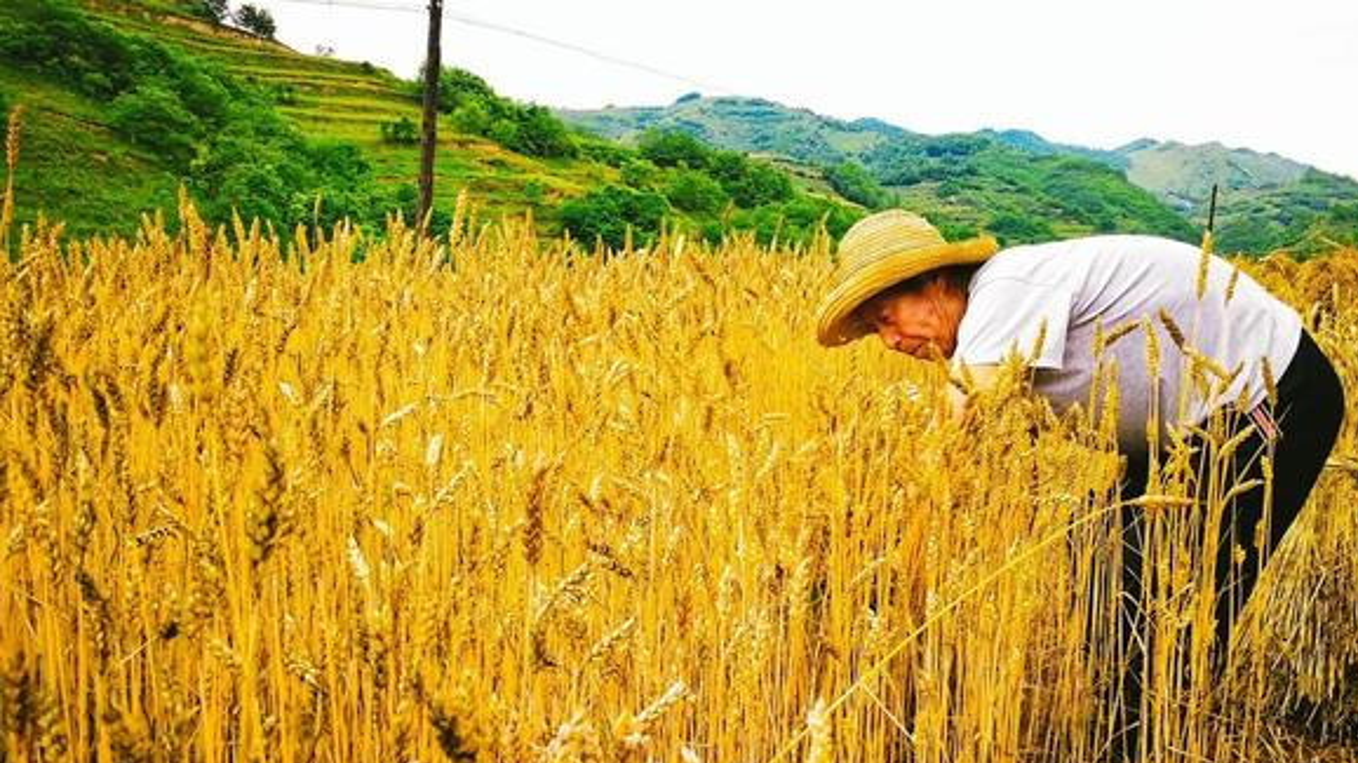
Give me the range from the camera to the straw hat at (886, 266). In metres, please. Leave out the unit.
1.870
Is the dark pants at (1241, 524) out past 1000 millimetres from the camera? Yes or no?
Yes
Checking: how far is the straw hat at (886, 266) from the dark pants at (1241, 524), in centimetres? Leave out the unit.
76.9
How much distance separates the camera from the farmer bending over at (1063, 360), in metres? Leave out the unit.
1.787
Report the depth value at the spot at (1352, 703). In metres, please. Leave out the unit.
2.098
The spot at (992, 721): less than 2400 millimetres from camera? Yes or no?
Yes
